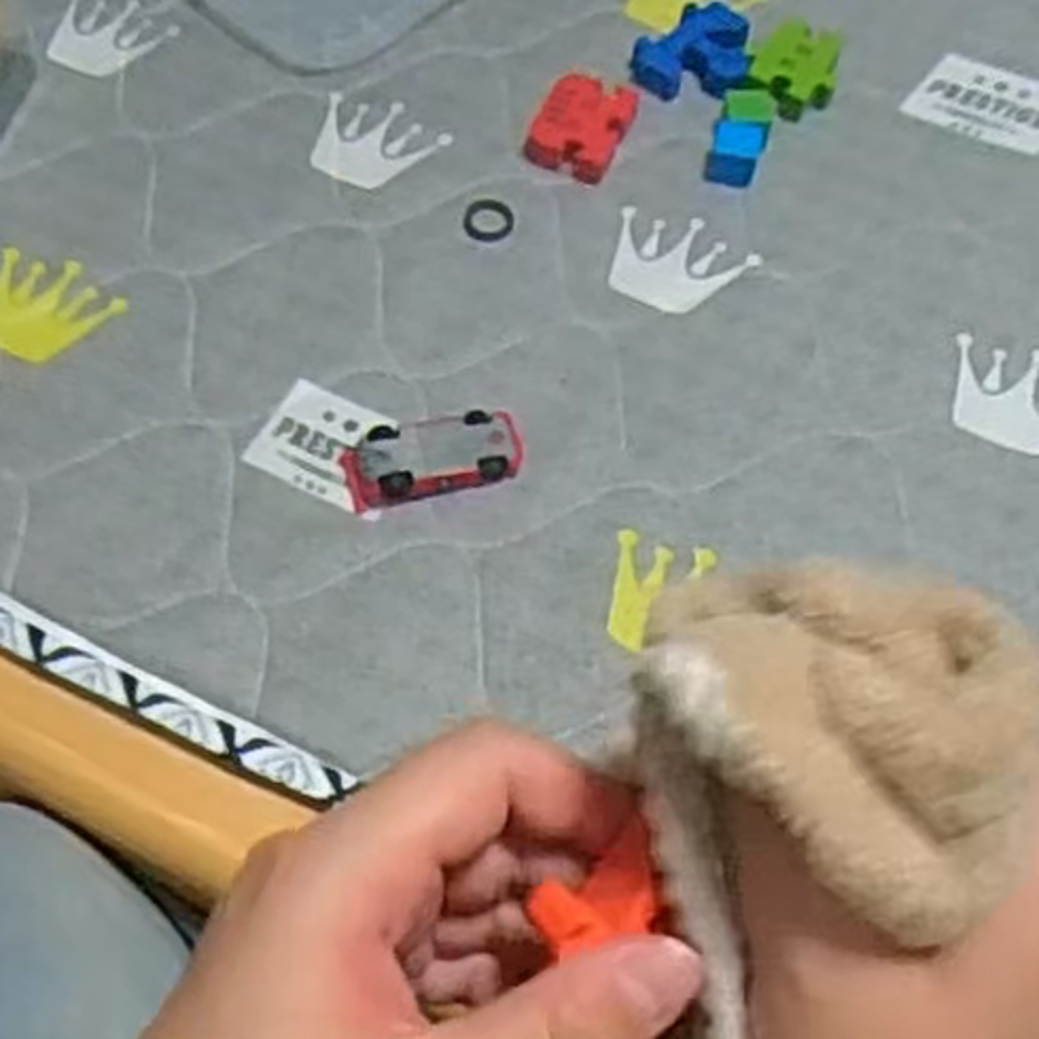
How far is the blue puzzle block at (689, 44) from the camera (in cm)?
71.8
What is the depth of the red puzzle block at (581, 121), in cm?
70.2
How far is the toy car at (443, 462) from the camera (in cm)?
61.7
